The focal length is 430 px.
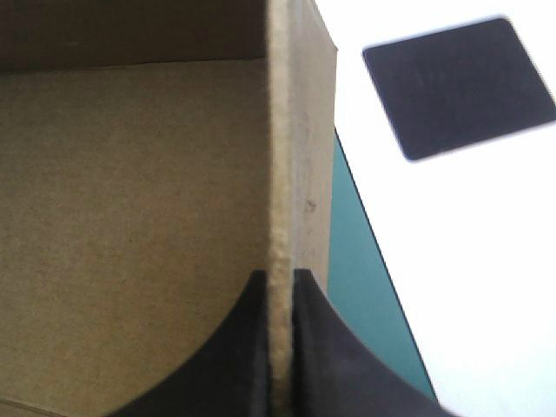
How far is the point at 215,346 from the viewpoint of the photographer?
0.080 metres

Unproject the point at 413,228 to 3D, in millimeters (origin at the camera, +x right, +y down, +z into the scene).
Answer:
(118, 35, 374)

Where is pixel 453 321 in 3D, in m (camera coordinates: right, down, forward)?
(0.145, 0.109, 0.354)

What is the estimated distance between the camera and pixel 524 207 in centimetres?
38.1

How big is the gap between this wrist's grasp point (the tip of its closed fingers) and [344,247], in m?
0.251

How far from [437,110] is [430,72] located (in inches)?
1.58

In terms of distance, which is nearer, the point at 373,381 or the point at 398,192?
the point at 373,381

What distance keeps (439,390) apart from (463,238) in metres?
0.125

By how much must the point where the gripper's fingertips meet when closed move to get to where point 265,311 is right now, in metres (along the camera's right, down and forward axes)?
(-0.004, -0.005, -0.028)

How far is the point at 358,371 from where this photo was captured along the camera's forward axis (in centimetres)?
7.3

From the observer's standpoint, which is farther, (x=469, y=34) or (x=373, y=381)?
(x=469, y=34)

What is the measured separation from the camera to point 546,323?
0.356 meters

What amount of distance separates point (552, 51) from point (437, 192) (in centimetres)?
19.0

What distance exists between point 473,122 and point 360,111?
0.104m

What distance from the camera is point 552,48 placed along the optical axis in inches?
16.65

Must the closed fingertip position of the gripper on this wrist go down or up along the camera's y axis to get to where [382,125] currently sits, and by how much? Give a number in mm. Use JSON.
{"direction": "up", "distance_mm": 91}

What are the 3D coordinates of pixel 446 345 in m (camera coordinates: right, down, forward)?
(0.136, 0.127, 0.349)

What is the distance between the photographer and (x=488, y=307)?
1.174 feet

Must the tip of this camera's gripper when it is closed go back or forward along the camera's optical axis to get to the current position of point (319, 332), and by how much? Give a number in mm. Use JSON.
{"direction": "back", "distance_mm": 37}

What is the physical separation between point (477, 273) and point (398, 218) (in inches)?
3.08

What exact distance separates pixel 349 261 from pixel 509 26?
0.287 m

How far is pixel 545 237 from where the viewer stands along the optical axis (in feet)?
1.227

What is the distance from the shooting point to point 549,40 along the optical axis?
0.425 meters

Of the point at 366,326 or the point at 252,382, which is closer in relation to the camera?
the point at 252,382

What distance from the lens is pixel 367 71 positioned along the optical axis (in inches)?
16.30
